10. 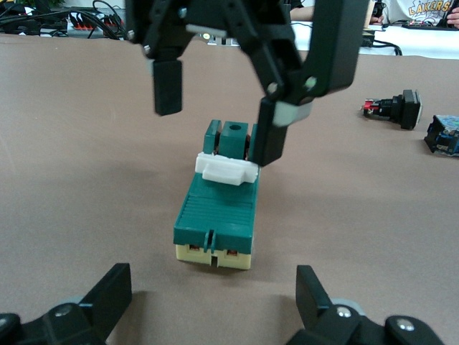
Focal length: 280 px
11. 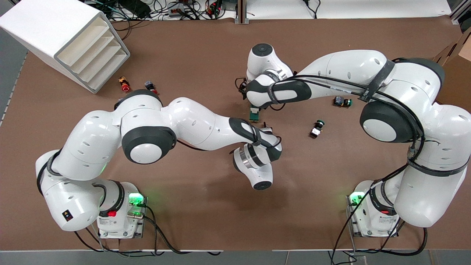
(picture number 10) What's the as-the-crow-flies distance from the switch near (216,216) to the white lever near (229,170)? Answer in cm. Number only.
2.8

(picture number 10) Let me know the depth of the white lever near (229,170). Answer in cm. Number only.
16.4

